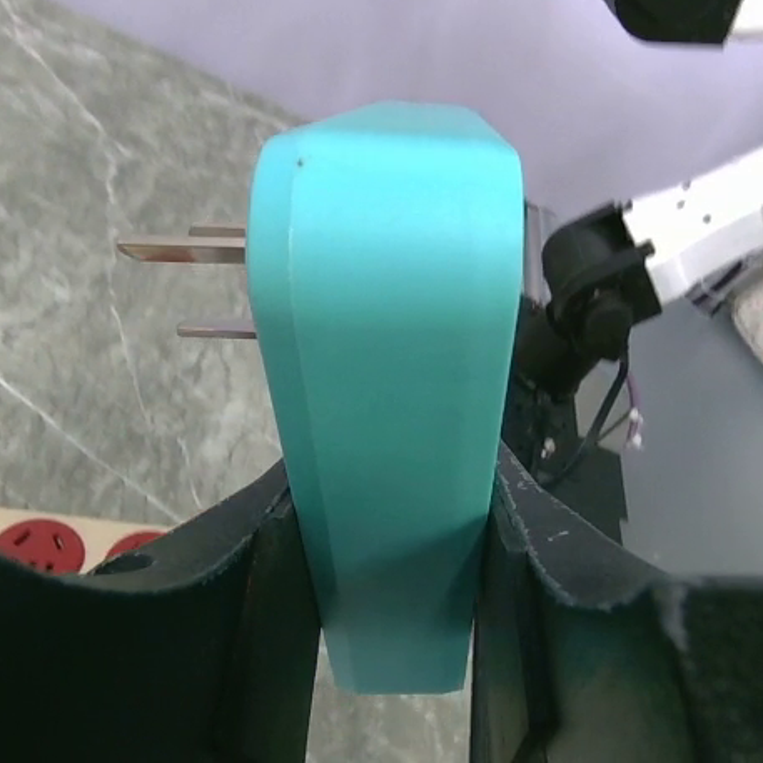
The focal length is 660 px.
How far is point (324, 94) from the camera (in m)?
0.680
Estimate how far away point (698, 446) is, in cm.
60.1
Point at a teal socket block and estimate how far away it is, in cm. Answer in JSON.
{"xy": [384, 246], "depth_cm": 6.9}
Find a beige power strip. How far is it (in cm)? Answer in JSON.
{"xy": [39, 538], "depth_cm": 27.9}
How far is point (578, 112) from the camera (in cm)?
68.2
